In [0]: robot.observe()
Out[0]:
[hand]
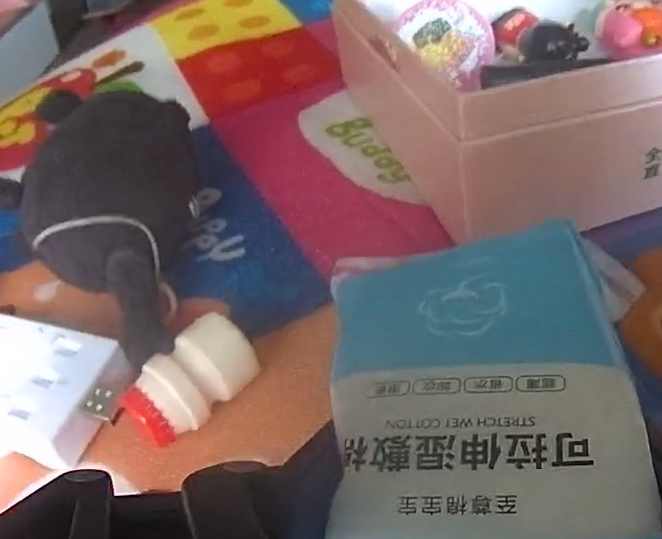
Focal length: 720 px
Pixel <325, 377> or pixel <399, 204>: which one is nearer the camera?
pixel <325, 377>

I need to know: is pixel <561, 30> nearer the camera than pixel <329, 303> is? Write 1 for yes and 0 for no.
0

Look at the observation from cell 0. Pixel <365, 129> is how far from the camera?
0.364m

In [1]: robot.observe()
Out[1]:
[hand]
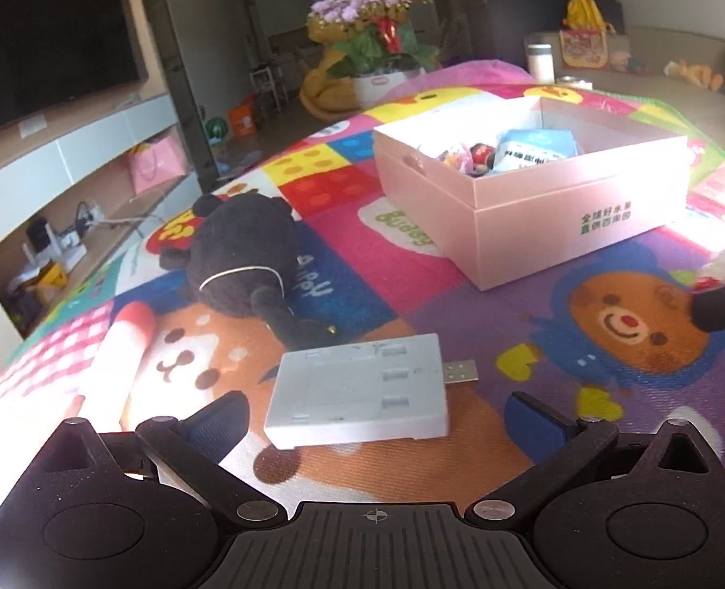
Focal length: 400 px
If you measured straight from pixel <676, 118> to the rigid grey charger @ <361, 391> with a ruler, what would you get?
0.673m

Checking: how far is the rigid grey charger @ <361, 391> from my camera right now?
0.159m

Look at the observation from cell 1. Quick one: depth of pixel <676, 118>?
0.455m

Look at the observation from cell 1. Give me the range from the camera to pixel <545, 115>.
0.365m

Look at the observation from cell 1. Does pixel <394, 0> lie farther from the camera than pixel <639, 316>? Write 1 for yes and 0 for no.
1

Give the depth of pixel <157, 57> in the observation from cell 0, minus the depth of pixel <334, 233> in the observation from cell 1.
0.149m

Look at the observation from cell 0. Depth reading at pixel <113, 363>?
0.235m

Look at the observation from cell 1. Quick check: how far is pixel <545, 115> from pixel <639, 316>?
0.280m

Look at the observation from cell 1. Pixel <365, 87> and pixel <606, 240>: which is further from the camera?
pixel <365, 87>

